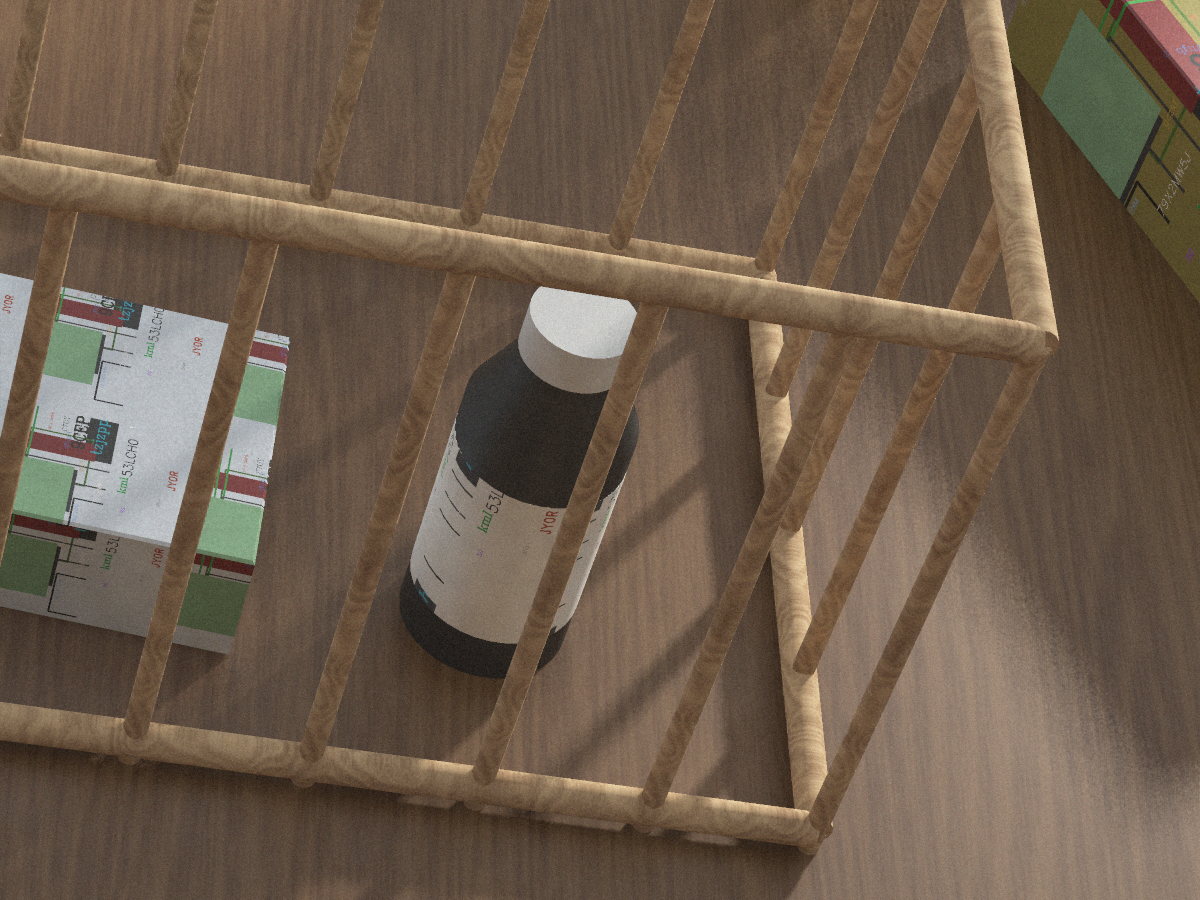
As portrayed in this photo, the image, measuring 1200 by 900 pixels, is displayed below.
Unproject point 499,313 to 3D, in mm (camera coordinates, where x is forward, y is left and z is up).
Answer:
(1211, 30, 41)

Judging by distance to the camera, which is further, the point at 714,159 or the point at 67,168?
the point at 714,159

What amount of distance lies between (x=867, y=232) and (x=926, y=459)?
100 mm

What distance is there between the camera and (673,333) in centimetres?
122.4

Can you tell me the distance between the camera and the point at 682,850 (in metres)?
1.080

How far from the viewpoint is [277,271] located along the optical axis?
47.20 inches

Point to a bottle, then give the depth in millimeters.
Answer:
(517,484), 1054 millimeters

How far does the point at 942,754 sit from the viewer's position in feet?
3.705

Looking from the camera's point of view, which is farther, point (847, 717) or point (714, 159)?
point (714, 159)

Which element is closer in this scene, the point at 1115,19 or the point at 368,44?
the point at 368,44

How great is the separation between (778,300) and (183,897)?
22.8cm

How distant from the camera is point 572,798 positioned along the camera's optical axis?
1.069m

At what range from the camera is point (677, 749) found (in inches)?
41.59

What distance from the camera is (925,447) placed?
121.7 cm

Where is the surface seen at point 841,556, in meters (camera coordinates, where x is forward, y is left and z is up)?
(1.091, -0.066, -0.029)

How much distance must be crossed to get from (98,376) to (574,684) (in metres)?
0.157

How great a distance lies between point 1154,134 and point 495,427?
34.1cm

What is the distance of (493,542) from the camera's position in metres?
1.070
